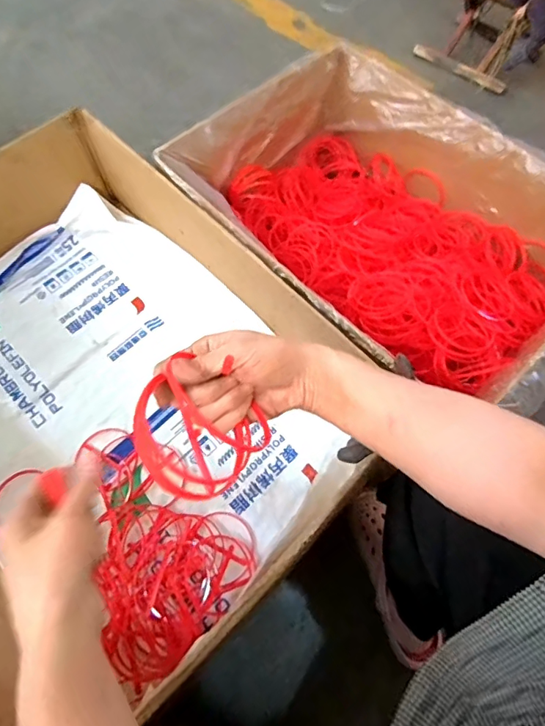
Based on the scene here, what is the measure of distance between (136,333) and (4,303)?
8.21 inches

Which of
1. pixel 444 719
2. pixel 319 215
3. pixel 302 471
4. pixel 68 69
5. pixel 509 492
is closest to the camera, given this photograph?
pixel 509 492

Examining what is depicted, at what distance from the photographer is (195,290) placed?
78.1cm

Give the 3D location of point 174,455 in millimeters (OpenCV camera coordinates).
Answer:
(-133, 123, 672)

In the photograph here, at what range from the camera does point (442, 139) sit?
77.9 centimetres

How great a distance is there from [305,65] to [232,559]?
0.779 m

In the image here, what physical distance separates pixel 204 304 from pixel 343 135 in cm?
45.0

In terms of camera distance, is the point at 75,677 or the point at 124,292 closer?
the point at 75,677

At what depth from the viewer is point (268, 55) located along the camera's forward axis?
131.7cm

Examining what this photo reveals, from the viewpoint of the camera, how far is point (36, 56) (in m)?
1.229

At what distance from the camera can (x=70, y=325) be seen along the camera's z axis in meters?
0.760

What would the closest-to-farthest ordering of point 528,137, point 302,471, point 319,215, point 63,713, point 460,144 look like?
1. point 63,713
2. point 302,471
3. point 460,144
4. point 319,215
5. point 528,137

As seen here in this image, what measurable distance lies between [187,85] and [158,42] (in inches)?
6.02

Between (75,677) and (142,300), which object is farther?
(142,300)

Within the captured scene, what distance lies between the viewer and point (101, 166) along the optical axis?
2.596 ft

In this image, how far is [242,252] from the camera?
0.619 metres

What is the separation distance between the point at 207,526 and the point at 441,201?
2.264 ft

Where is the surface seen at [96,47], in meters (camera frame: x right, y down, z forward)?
(-0.476, -0.855, 1.273)

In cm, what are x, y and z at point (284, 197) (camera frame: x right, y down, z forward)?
(2.1, -30.2, 86.6)

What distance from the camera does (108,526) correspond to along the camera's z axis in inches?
24.86

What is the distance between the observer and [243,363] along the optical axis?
0.354 meters

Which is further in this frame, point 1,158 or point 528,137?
point 528,137

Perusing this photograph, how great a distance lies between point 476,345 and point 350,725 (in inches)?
22.40
